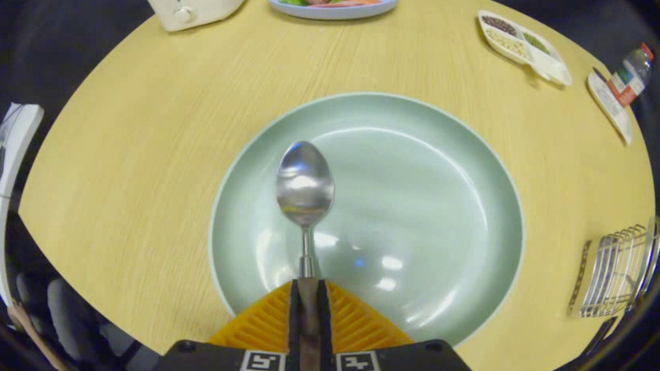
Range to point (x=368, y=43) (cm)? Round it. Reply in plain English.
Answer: Point (x=368, y=43) sits 27 cm from the camera.
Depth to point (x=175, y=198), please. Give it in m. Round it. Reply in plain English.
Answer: Point (x=175, y=198) sits 0.19 m from the camera.
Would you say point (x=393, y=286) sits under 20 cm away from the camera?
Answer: yes
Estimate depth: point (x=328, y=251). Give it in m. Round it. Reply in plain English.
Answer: The range from the camera to point (x=328, y=251) is 0.17 m.
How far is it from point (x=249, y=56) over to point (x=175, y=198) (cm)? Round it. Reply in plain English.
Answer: Taking depth into account, point (x=249, y=56) and point (x=175, y=198) are 21 cm apart.
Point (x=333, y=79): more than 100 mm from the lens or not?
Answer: yes
